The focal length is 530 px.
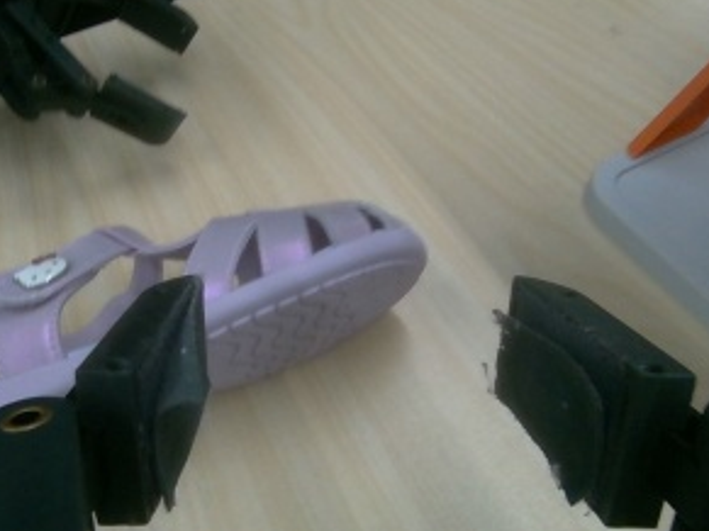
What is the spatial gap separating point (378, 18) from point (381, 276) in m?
0.23

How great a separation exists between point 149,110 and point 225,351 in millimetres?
141

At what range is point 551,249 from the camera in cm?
24.1

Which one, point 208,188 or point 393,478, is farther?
point 208,188

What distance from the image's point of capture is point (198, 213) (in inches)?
10.01

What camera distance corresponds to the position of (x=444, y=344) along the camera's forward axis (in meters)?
0.22

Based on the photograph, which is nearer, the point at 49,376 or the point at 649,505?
the point at 649,505

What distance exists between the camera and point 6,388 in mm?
147

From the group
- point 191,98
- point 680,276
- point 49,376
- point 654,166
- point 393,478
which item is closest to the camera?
point 49,376

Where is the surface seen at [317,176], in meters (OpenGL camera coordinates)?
(-0.019, 0.044, -0.266)

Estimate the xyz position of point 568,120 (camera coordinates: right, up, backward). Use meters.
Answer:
(0.110, 0.075, -0.286)

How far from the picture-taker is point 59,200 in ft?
0.85

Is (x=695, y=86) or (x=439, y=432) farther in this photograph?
(x=695, y=86)

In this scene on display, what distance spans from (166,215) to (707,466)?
0.775 ft

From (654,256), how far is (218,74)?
0.814ft

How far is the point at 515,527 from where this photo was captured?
0.586 ft

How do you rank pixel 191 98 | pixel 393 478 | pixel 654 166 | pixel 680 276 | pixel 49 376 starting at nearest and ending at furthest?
pixel 49 376 < pixel 393 478 < pixel 680 276 < pixel 654 166 < pixel 191 98

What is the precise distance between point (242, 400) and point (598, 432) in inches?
5.94

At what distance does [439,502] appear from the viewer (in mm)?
183

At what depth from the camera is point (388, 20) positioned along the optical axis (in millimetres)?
338

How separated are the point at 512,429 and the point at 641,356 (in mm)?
133

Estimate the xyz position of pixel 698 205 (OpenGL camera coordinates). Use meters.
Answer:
(0.148, 0.026, -0.243)

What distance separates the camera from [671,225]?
23.7 cm
